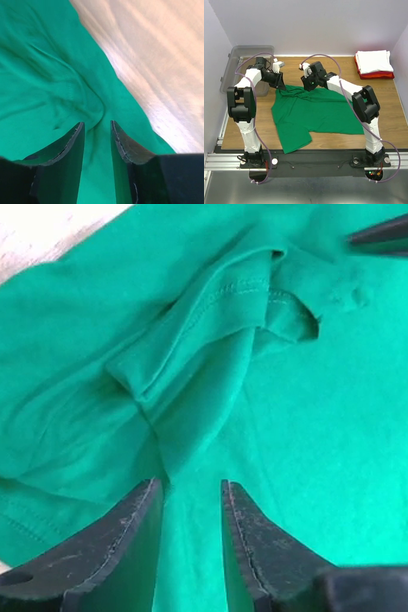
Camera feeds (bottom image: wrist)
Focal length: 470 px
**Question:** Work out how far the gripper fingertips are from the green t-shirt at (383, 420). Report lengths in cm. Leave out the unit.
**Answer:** 19.6

